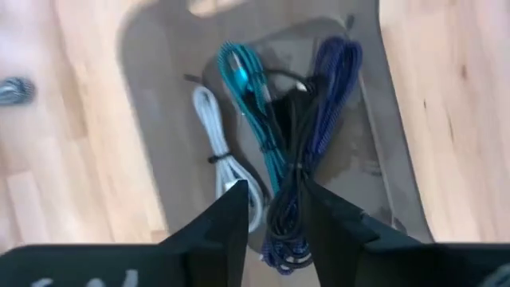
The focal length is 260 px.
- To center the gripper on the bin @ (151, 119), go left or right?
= left
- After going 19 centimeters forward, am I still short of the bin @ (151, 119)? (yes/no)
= no
